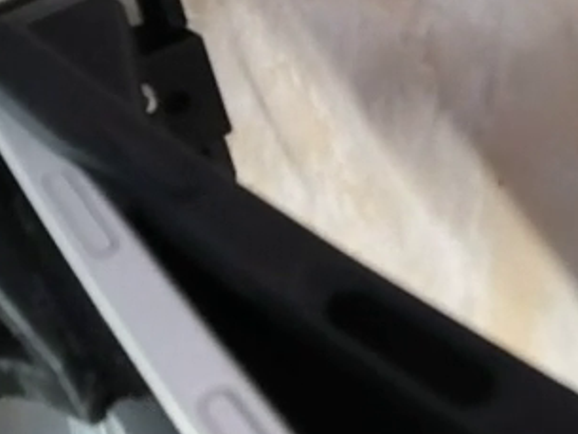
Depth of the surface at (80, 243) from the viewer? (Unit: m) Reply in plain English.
From the lens, the surface at (80, 243) is about 0.091 meters away.
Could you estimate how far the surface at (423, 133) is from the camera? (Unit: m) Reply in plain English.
In camera coordinates, the surface at (423, 133) has a depth of 0.231 meters.
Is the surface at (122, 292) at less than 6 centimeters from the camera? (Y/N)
N.
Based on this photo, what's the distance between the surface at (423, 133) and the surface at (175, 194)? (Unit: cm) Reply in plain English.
As the crow flies, the surface at (423, 133) to the surface at (175, 194) is 14.3 centimeters.
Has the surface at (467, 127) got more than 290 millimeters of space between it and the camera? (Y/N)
N.
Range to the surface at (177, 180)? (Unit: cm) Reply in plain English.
In camera coordinates, the surface at (177, 180) has a depth of 9.9 centimeters.
